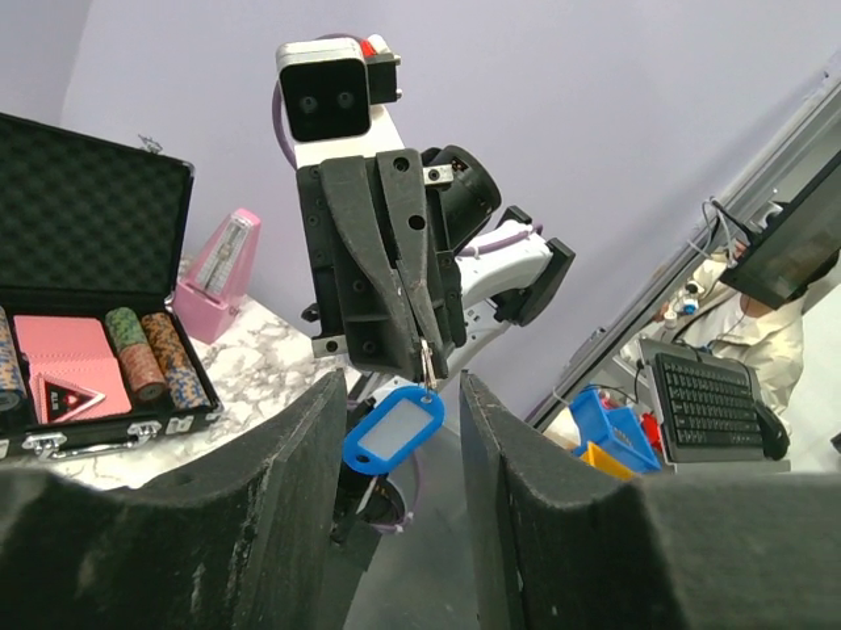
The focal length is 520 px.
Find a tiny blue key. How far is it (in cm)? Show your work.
Position in the image: (404, 420)
Endpoints: (374, 410), (413, 451)
Apparent size = √((413 - 374)² + (451 - 410)²) = 57 px
True size ≈ 2.1 cm
Depth = focal length · true size / apparent size = 520 · 2.1 / 57 = 19.2 cm
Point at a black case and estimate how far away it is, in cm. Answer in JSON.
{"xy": [92, 209], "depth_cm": 65.9}
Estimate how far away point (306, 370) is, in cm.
88.3
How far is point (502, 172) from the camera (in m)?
0.823
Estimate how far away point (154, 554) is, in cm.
5.0
